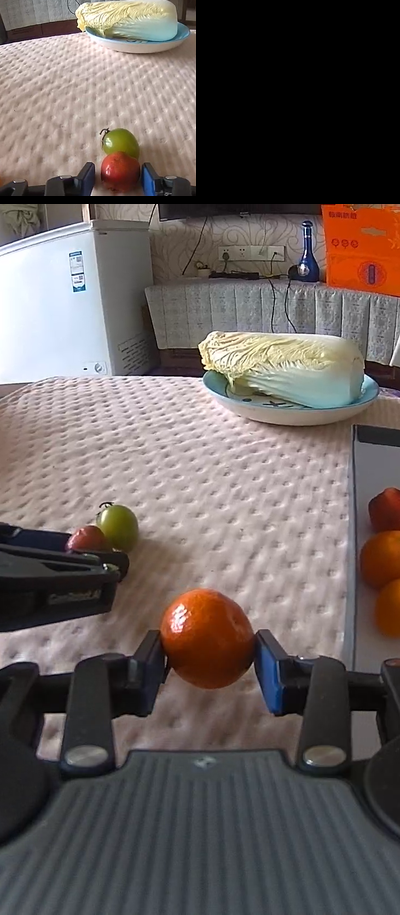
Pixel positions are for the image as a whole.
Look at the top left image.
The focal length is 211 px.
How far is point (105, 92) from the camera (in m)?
0.26
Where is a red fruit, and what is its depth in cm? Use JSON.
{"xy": [120, 175], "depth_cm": 14.5}
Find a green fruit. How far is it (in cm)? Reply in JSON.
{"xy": [120, 142], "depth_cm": 16.8}
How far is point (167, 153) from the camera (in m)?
0.19
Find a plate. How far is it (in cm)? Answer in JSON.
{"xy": [138, 45], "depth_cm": 31.4}
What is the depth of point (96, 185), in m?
0.16
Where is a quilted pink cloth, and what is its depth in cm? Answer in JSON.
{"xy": [48, 88], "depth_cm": 27.1}
